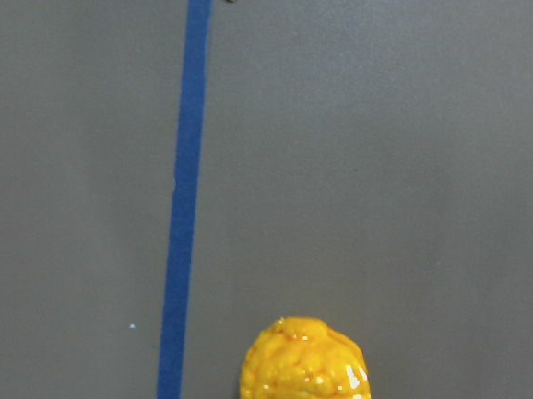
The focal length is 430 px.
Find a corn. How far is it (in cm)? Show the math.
Pixel: (303, 382)
Edges: (241, 378), (367, 378)
Size in the image = 367 - 241 = 126 px
Real size ≈ 4.3 cm
Depth = focal length * real size / size in the image = 430 * 4.3 / 126 = 14.7 cm
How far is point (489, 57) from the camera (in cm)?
17.4
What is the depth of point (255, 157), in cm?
17.8
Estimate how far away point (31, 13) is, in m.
0.178
